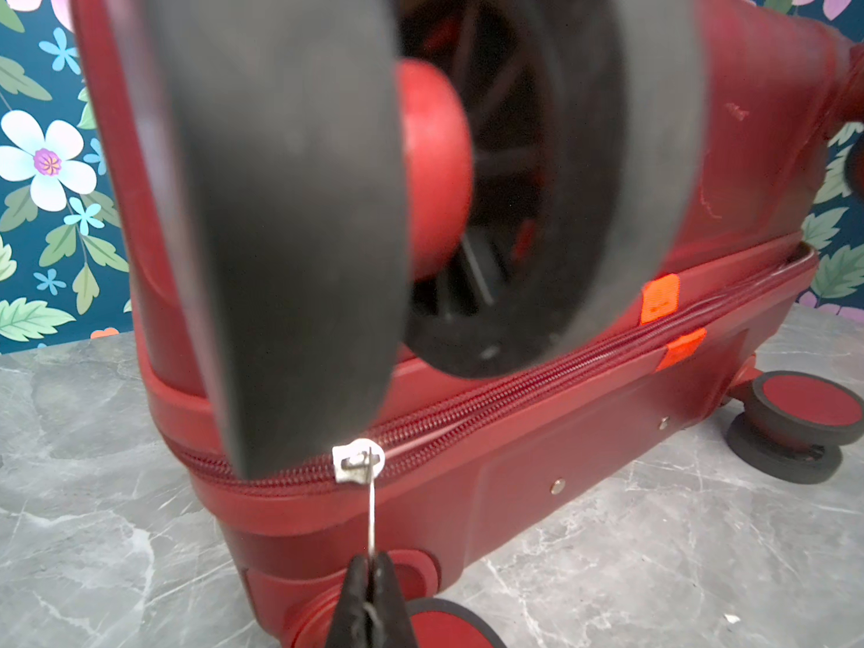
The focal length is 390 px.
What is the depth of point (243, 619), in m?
0.193
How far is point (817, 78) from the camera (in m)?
0.179
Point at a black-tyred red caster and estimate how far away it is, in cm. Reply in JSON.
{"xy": [805, 416], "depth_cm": 23.8}
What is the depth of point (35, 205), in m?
0.415
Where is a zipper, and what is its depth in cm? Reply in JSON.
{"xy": [475, 409], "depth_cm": 14.4}
